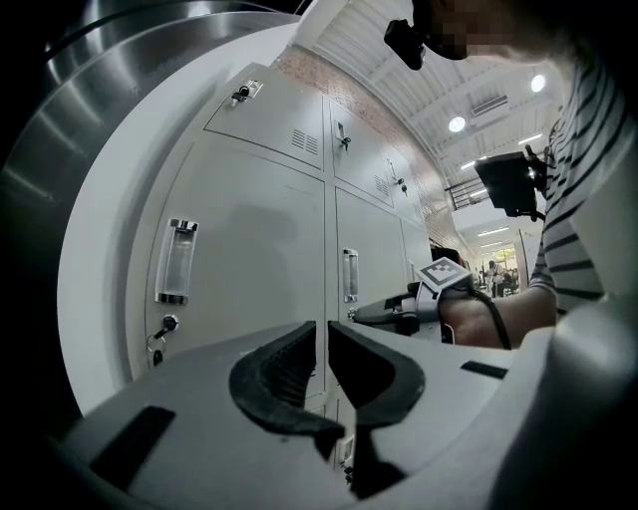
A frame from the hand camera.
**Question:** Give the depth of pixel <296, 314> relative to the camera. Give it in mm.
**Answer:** 219 millimetres

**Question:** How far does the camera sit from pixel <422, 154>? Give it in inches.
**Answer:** 129.0 inches

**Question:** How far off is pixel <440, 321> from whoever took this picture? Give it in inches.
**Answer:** 6.1 inches

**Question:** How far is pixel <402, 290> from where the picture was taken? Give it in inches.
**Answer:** 15.7 inches

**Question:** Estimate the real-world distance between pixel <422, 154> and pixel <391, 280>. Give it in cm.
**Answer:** 482.6 centimetres

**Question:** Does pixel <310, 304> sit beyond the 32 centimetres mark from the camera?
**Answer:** no

